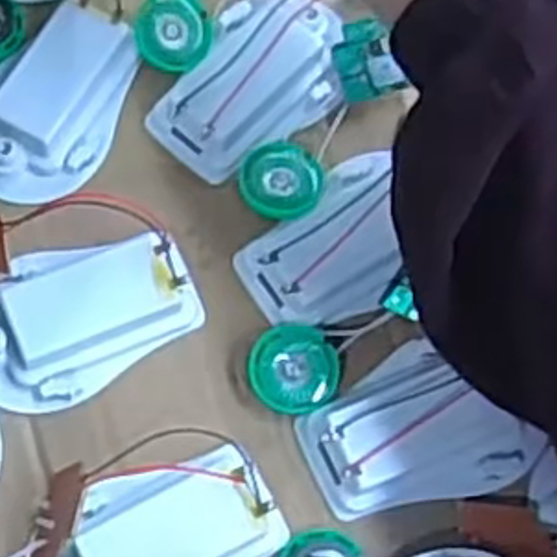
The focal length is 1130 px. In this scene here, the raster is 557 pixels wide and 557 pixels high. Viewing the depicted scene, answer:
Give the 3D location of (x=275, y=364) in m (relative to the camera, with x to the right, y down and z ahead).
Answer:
(-0.001, 0.028, 0.367)

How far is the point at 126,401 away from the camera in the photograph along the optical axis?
0.368 meters

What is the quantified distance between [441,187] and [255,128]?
108mm

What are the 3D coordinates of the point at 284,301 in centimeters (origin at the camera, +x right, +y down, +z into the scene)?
(0.2, 0.8, 37.4)

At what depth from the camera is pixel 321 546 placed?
1.152 ft

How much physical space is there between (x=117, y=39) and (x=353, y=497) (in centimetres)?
17.6

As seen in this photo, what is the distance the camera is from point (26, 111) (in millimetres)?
381

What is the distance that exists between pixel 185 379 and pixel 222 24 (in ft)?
0.432

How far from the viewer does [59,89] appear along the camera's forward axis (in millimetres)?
385

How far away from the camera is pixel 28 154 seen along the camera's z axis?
384 mm

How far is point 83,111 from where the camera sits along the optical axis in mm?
389

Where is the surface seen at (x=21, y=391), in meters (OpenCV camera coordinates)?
(-0.083, 0.037, 0.359)

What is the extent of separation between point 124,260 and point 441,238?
0.107 m

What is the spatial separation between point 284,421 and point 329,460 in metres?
0.020

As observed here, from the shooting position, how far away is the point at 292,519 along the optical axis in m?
0.360

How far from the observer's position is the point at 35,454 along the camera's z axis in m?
0.356

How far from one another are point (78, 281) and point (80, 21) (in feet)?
0.317

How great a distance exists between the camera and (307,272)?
1.213 feet
